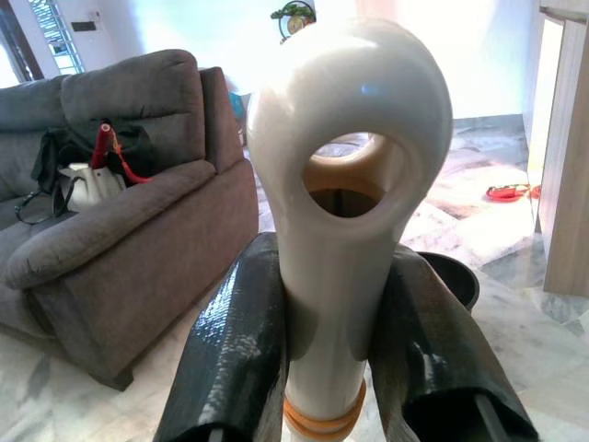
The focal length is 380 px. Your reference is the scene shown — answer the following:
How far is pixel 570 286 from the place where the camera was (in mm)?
1079

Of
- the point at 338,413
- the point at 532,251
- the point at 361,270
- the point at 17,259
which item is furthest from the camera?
the point at 532,251

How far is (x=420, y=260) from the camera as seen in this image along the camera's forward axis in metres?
0.084

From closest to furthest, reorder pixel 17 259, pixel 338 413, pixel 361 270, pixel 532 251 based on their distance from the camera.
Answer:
pixel 361 270 → pixel 338 413 → pixel 17 259 → pixel 532 251

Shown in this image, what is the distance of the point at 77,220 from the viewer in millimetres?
943

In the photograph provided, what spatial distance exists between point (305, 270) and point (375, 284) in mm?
14

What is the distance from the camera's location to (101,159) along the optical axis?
3.705 ft

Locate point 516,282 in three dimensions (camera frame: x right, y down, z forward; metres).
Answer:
(0.704, 0.209, 1.186)

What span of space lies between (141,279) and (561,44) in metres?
1.523

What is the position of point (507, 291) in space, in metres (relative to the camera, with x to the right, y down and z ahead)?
(0.658, 0.232, 1.156)

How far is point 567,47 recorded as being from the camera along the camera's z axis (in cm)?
114.3

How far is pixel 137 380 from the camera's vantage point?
1104 mm

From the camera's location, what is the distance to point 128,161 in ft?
3.725

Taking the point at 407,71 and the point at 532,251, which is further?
the point at 532,251

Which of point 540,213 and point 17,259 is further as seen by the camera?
point 540,213

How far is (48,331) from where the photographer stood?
1.013 metres

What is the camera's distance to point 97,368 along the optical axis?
1015mm

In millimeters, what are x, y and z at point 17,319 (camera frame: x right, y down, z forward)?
(-774, 286, 1028)

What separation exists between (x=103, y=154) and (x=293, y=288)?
1203 mm

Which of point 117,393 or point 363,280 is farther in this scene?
point 117,393

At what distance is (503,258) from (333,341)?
142.6 centimetres

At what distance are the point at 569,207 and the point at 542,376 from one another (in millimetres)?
435

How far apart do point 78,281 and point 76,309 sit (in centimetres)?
7.5
